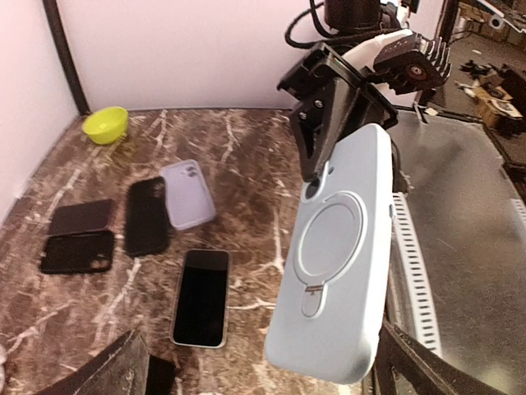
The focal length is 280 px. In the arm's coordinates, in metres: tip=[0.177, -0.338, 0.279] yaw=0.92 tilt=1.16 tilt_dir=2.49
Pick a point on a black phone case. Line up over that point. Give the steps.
Black phone case: at (146, 225)
Where the gripper would land: (264, 391)
Error right in the picture ≈ -0.187 m
Error up in the picture ≈ 0.241 m
Picture right, in the arm's axes = (cos(yaw), sin(yaw)) = (cos(0.92), sin(0.92)) = (0.606, 0.796)
Picture up, in the arm's axes = (-sin(yaw), cos(yaw)) = (-0.796, 0.606)
Move = error right × picture right + error up × picture up = -0.187 × (0.606, 0.796) + 0.241 × (-0.796, 0.606) = (-0.305, -0.003) m
New position = tip + move = (0.177, -0.338) + (-0.305, -0.003) = (-0.128, -0.341) m
Length of the move = √((-0.305)² + (-0.003)²) = 0.305 m
Lined up already (within 0.02 m)? 0.305 ≥ 0.02, so no
